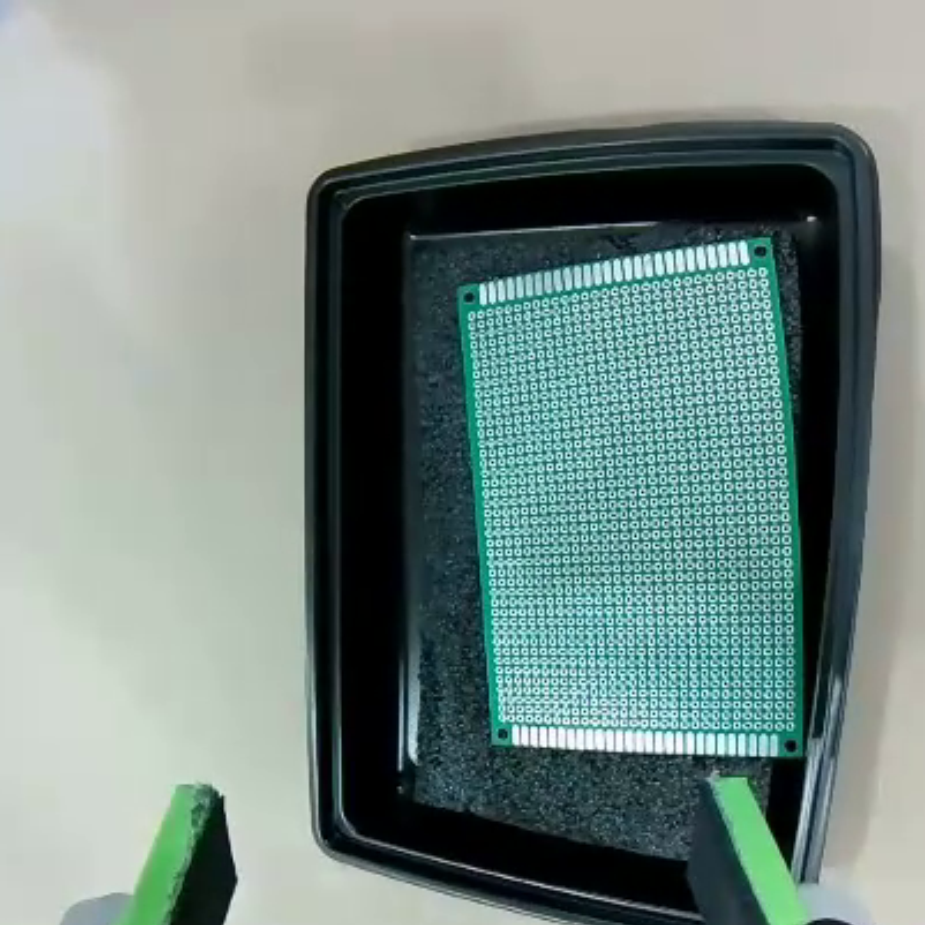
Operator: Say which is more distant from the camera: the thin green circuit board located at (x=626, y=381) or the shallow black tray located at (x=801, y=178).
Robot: The thin green circuit board
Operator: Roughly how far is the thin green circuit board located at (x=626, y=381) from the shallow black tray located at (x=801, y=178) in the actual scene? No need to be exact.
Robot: Around 6cm
